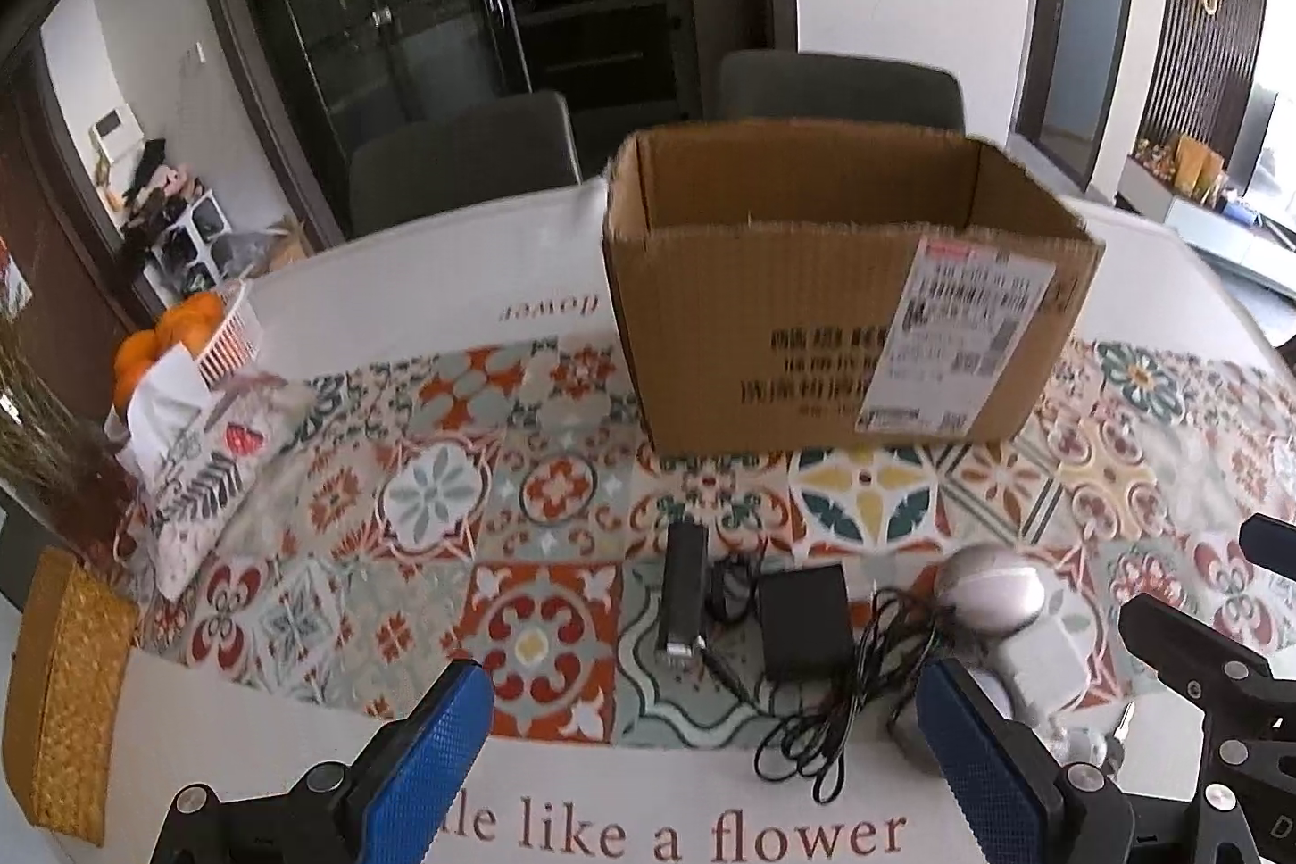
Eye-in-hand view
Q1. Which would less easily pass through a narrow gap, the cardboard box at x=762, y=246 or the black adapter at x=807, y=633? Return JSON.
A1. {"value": "the cardboard box"}

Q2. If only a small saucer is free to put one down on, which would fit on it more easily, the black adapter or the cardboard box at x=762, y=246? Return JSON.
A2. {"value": "the black adapter"}

